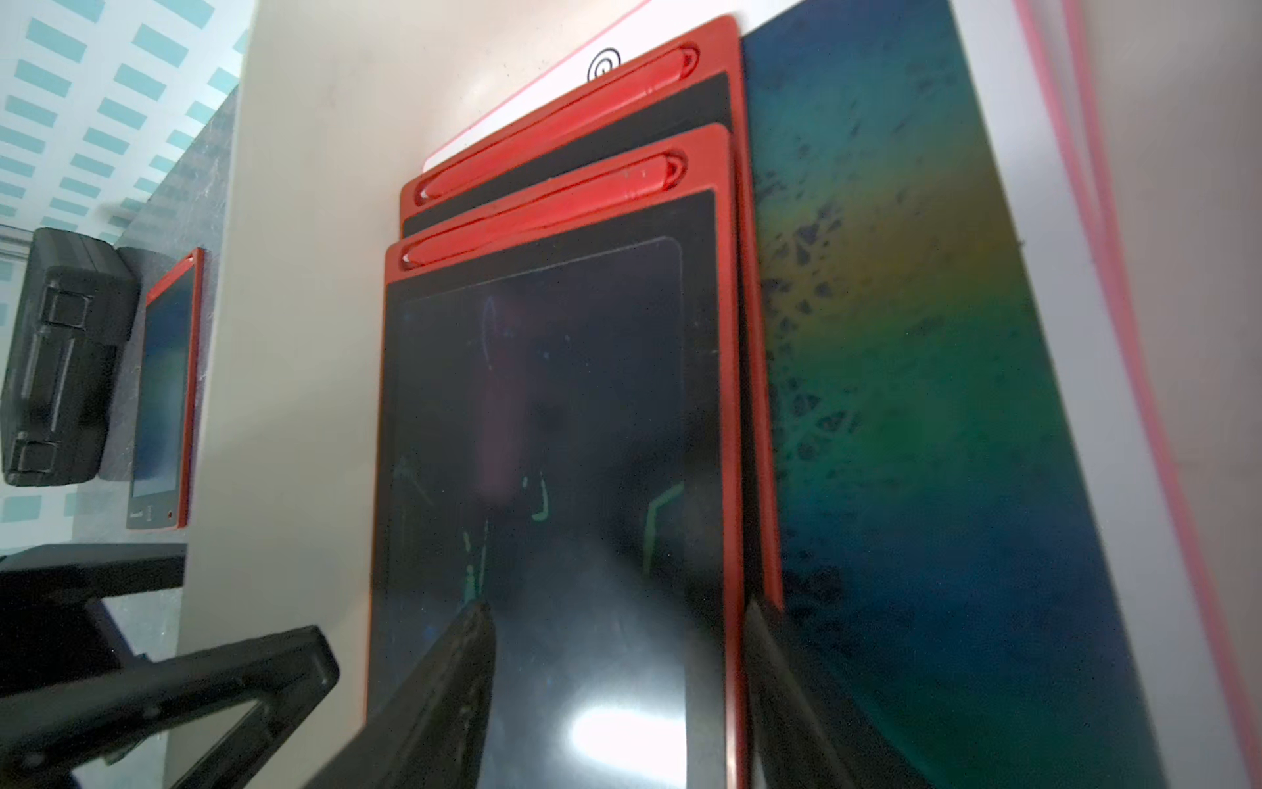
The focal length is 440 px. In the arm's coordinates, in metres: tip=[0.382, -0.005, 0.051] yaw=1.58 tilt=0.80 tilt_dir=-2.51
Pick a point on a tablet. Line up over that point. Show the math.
Tablet: pixel (559, 461)
Going straight down, the gripper lands at: (649, 617)
Gap right in the picture ≈ -0.030 m
Gap up in the picture ≈ 0.034 m
Picture right, in the arm's axes = (cos(yaw), sin(yaw)) = (cos(1.58), sin(1.58)) = (-0.009, 1.000)
Picture up, in the arm's axes = (-sin(yaw), cos(yaw)) = (-1.000, -0.009)
Move = gap right × picture right + gap up × picture up = -0.030 × (-0.009, 1.000) + 0.034 × (-1.000, -0.009) = (-0.034, -0.030) m
Goal = tip + move = (0.382, -0.005) + (-0.034, -0.030) = (0.348, -0.035) m
Distance to move = √((-0.034)² + (-0.030)²) = 0.045 m
Already lined up (within 0.02 m)? 0.045 ≥ 0.02, so no
